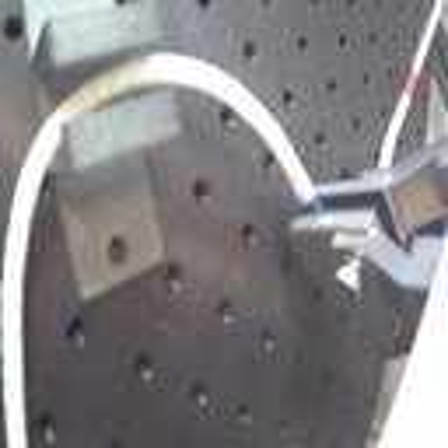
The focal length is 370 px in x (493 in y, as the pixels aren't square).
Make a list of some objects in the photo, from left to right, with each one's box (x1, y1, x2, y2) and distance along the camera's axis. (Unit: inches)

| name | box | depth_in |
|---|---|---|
| white cable | [4, 52, 315, 448] | 3.7 |
| gray metal bracket | [32, 0, 161, 116] | 2.8 |
| gray metal bracket | [56, 91, 182, 301] | 3.9 |

